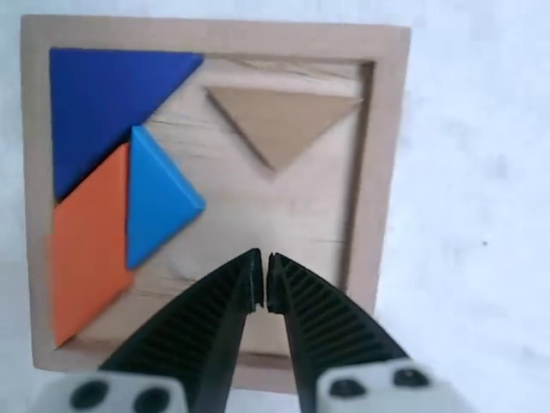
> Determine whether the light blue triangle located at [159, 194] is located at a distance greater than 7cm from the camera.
yes
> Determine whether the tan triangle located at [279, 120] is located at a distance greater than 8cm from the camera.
yes
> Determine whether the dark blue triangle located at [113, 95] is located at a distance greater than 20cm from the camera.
no
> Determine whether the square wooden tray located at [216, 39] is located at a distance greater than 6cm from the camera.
yes
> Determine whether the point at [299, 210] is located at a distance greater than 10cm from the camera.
yes
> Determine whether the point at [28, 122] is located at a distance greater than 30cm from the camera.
no
